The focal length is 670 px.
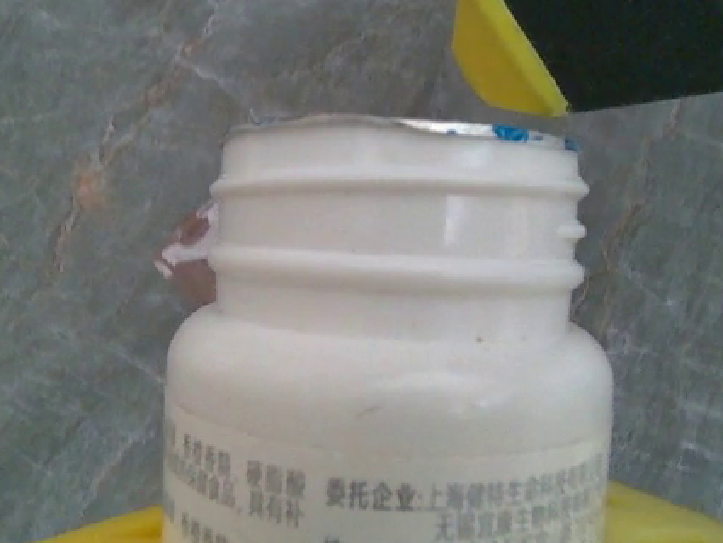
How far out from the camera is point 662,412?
0.209 m

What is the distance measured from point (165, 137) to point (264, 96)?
0.130ft

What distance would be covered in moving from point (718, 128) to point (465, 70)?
16.3 centimetres

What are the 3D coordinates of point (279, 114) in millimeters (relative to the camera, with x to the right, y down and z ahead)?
(-30, -57, 244)

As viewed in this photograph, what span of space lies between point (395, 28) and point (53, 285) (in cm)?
16.3

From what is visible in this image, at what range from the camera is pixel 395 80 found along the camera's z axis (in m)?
0.258

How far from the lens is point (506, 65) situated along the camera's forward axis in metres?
0.133

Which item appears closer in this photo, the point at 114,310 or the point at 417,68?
the point at 114,310

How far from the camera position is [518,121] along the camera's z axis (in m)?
0.255

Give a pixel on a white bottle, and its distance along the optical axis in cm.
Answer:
(392, 412), 5.3 cm

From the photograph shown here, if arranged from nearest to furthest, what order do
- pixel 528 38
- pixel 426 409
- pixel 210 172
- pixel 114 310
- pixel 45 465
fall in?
pixel 426 409 < pixel 528 38 < pixel 45 465 < pixel 114 310 < pixel 210 172

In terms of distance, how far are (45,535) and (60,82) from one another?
0.504 ft

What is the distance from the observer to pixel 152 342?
0.201 meters

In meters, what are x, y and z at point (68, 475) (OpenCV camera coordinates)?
(-0.080, 0.056, 0.182)

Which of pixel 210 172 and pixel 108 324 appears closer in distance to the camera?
pixel 108 324

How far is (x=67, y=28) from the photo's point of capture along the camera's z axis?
250mm

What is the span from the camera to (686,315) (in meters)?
0.226

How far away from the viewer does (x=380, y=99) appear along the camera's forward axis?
25.2 cm
